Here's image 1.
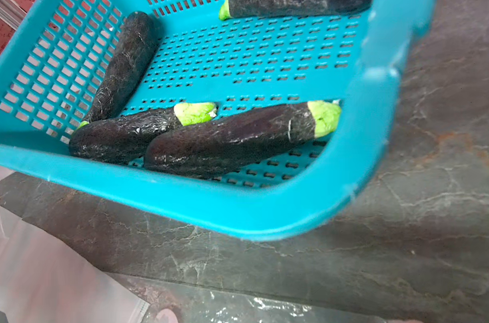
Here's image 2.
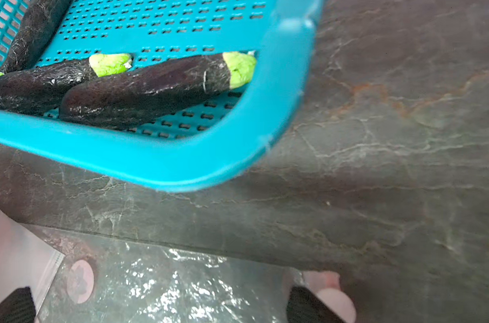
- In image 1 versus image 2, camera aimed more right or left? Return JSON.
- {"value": "left"}
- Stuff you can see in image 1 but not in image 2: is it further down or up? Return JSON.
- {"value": "up"}
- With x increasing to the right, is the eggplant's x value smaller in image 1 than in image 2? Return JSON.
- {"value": "no"}
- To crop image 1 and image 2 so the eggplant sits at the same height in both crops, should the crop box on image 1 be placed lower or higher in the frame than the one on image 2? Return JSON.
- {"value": "lower"}
